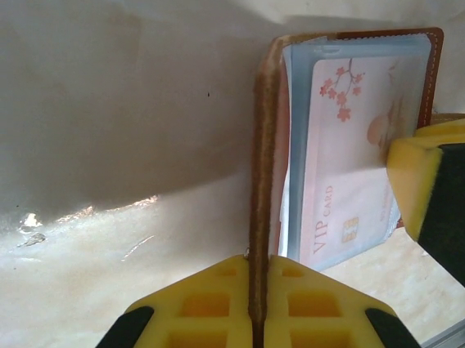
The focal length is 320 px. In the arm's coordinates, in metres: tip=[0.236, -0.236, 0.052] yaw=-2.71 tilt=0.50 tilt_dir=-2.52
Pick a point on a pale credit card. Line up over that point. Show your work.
Pale credit card: pixel (352, 146)
Where the gripper would land: (212, 211)
Offset right in the image ~ 0.053 m
Offset up in the image ~ 0.024 m
Image right, in the arm's axes = (cos(yaw), sin(yaw)) = (cos(-2.71), sin(-2.71)) = (-0.908, -0.418)
Image up, in the arm's axes = (-sin(yaw), cos(yaw)) = (0.418, -0.908)
Move = offset right * image right + offset up * image up = 0.053 * (-0.908, -0.418) + 0.024 * (0.418, -0.908) = (-0.038, -0.044) m
New position = tip + move = (0.236, -0.236) + (-0.038, -0.044) = (0.198, -0.280) m
Length of the move = sqrt((-0.038)**2 + (-0.044)**2) = 0.058 m
Lined up already (within 0.02 m)? 0.058 >= 0.02, so no
